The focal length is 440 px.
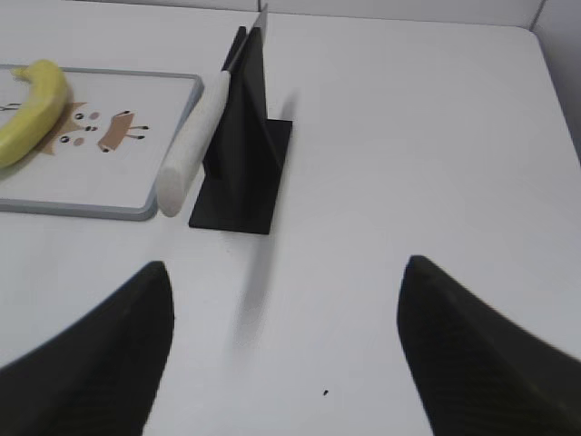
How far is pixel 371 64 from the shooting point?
0.577 metres

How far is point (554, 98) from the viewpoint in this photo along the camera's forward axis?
526 millimetres

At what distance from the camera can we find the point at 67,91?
0.529 metres

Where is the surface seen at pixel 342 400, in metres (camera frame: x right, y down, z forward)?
(0.037, 0.144, 0.324)

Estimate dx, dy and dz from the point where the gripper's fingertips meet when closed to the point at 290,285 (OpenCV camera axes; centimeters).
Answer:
(-0.1, 4.7, 26.2)

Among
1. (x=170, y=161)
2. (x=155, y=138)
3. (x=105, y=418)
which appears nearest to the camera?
(x=105, y=418)

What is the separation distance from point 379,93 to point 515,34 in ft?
0.756

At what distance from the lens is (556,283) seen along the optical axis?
1.241 ft

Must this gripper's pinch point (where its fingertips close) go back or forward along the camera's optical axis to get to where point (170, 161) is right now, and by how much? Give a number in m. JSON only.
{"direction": "forward", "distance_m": 0.153}

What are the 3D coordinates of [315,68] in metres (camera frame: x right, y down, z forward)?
(0.030, -0.171, 0.575)

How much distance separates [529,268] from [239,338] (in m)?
0.255

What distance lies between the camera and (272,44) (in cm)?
61.2

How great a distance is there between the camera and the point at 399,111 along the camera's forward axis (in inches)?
20.44

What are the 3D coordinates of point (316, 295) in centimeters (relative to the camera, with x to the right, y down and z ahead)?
(2.0, 8.0, 37.6)

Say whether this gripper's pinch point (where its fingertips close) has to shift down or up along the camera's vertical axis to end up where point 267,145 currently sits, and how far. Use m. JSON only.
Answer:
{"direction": "up", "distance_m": 0.080}

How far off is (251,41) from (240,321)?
24.6 cm

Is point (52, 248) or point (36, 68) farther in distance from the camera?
point (36, 68)

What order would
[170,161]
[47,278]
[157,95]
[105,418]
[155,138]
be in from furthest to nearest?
[157,95]
[155,138]
[47,278]
[170,161]
[105,418]

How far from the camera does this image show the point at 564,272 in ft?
1.264

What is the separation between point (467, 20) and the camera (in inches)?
24.79

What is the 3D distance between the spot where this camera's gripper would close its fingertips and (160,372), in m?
0.037

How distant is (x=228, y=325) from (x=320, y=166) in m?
0.192

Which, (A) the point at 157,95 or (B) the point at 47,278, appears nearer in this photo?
(B) the point at 47,278

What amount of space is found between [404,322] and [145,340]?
6.4 centimetres

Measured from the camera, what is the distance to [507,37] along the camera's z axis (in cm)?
60.5

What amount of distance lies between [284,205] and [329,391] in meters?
0.177

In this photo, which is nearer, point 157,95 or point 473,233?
point 473,233
